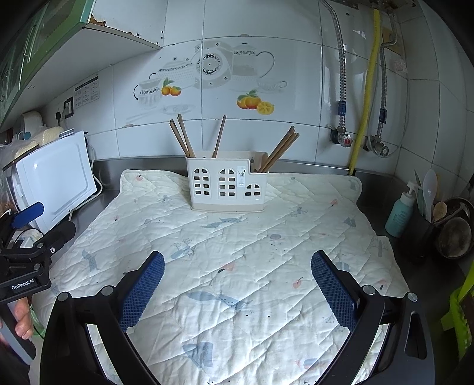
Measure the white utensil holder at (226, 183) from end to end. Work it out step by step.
Physical size ≈ 18.7 cm
Edge pixels: (189, 181), (266, 181)
Apparent size = 266 - 189 = 77 px
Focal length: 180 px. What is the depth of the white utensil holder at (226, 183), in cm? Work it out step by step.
Distance = focal length * physical size / apparent size = 180 * 18.7 / 77 = 43.7 cm
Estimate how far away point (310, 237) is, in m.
0.376
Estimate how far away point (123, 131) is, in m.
0.508
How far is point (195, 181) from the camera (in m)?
0.431
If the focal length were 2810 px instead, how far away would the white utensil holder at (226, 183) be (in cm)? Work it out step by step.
Distance = focal length * physical size / apparent size = 2810 * 18.7 / 77 = 682.4 cm
